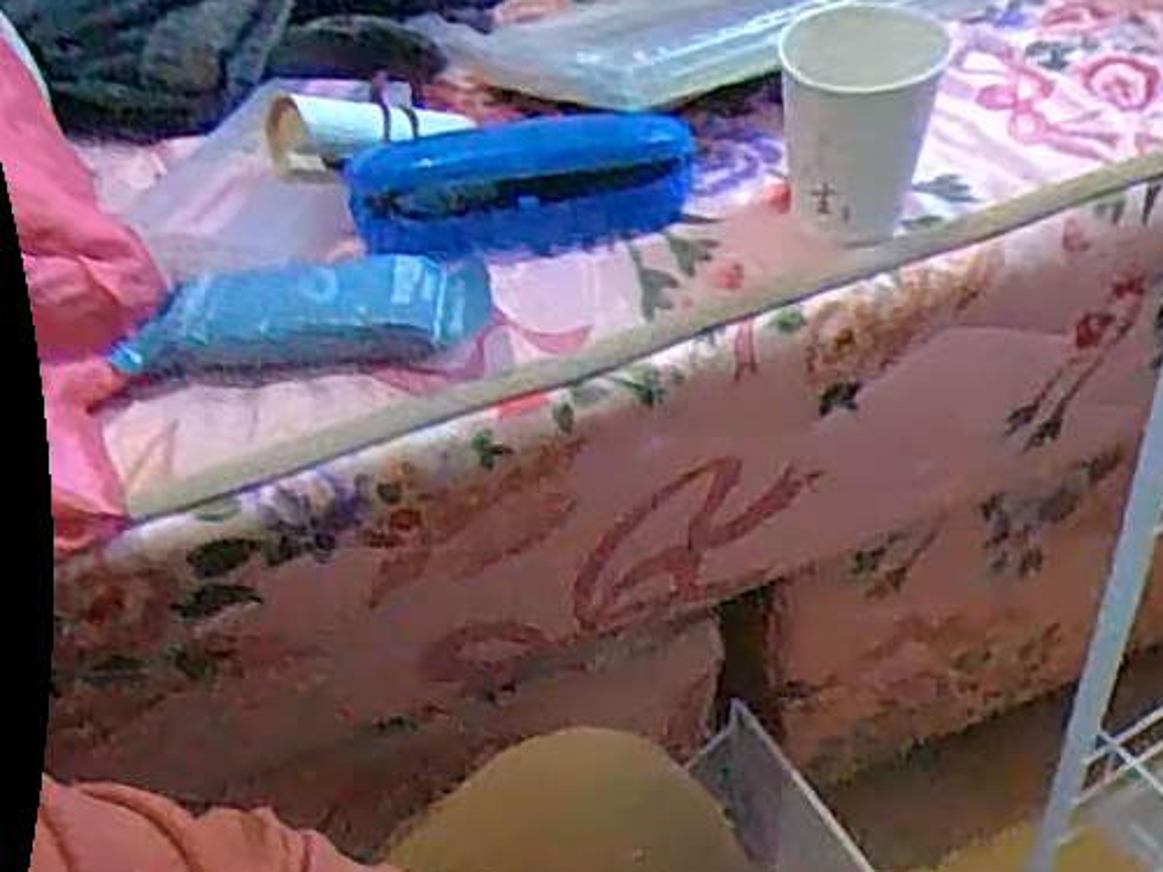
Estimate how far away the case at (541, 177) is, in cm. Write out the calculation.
Endpoints: (350, 214), (694, 166)
Physical span ≈ 16.0 cm
Apparent span = sqrt((694 - 350)^2 + (214 - 166)^2) = 347 px
Focal length ≈ 1330 px
Depth = focal length * physical span / apparent span = 1330 * 16.0 / 347 = 61.3 cm
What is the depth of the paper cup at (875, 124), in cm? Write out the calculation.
Endpoints: (865, 2), (864, 245)
Physical span ≈ 10.5 cm
Apparent span = sqrt((865 - 864)^2 + (245 - 2)^2) = 243 px
Depth = focal length * physical span / apparent span = 1330 * 10.5 / 243 = 57.5 cm
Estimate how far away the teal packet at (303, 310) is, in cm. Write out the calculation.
Endpoints: (122, 340), (492, 317)
Physical span ≈ 15.6 cm
Apparent span = sqrt((492 - 122)^2 + (340 - 317)^2) = 371 px
Depth = focal length * physical span / apparent span = 1330 * 15.6 / 371 = 55.9 cm
